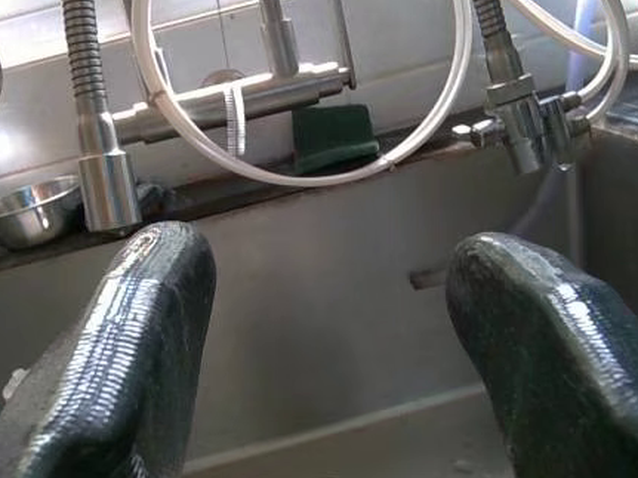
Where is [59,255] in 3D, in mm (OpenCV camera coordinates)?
(-192, 12, 432)

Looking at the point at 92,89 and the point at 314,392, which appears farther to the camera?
the point at 314,392

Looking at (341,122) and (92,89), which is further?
(341,122)

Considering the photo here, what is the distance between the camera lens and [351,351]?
503mm

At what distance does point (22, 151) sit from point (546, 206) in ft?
1.37

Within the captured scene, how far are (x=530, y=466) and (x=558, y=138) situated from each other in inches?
11.46

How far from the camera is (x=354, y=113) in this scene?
48.1 centimetres

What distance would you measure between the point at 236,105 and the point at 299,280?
0.488 ft

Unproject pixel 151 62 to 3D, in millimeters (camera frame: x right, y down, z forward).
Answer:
(-117, -124, 406)

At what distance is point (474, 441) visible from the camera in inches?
19.41

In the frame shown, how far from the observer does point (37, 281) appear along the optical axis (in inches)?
17.21

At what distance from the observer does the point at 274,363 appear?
0.49m

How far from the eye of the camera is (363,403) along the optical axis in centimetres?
52.5

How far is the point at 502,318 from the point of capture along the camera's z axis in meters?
0.09

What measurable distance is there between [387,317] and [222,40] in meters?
0.26

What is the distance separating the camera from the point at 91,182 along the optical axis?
25.3 centimetres

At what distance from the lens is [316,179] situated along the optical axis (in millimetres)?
426

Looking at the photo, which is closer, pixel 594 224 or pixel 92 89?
pixel 92 89

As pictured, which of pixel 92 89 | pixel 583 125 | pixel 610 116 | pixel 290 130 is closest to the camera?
pixel 92 89

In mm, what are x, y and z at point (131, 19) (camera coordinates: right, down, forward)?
(-131, -153, 401)

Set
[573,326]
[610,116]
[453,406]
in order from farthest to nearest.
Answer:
[453,406]
[610,116]
[573,326]

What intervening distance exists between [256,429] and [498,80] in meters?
0.35
